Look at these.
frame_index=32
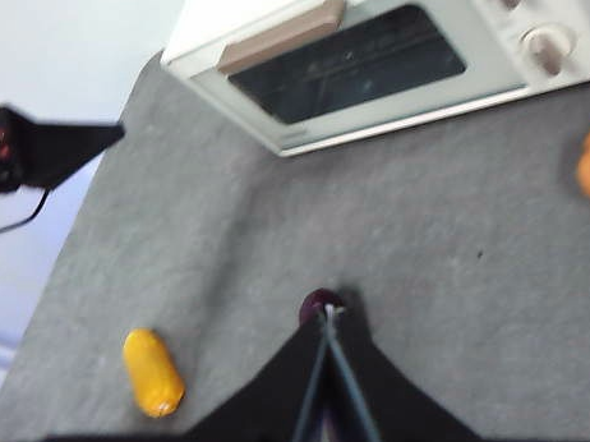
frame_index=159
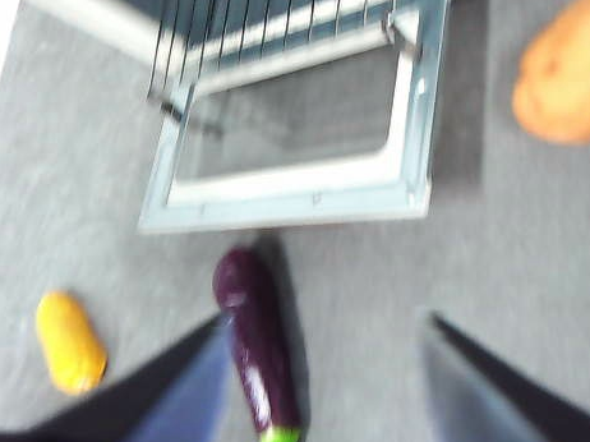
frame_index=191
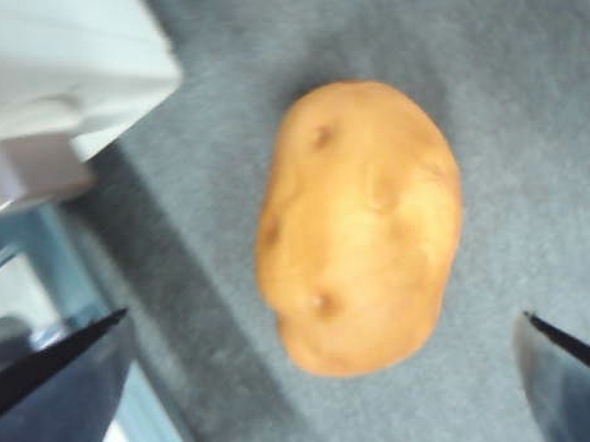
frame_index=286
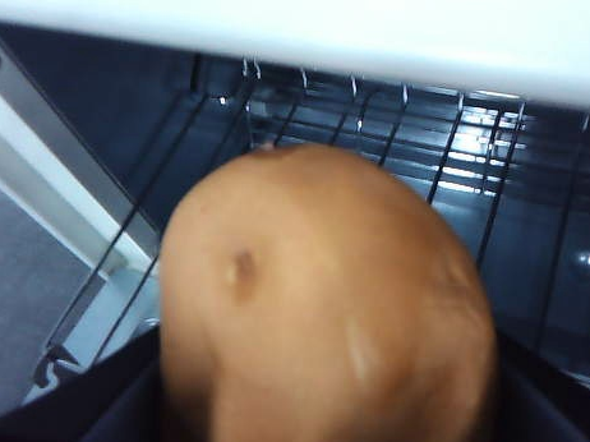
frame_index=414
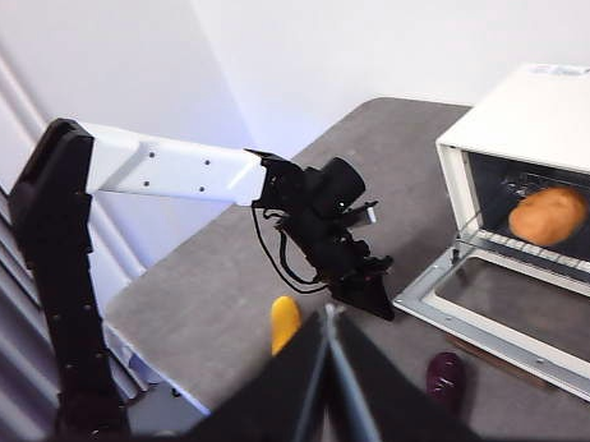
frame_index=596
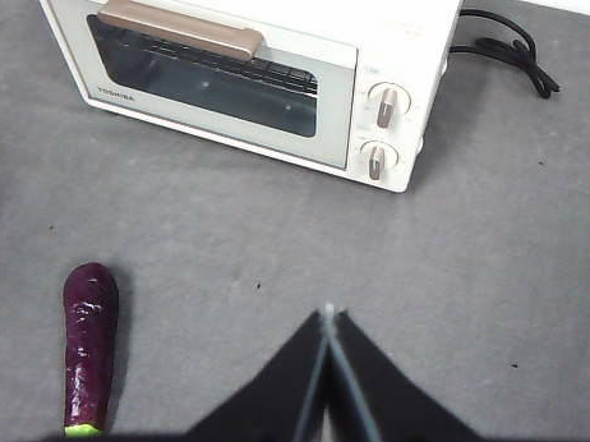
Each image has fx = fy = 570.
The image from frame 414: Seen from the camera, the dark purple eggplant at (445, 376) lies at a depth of 649 mm.
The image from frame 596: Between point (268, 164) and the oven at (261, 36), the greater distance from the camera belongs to point (268, 164).
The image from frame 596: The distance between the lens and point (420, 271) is 569 mm.
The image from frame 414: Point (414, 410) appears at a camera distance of 86 mm.
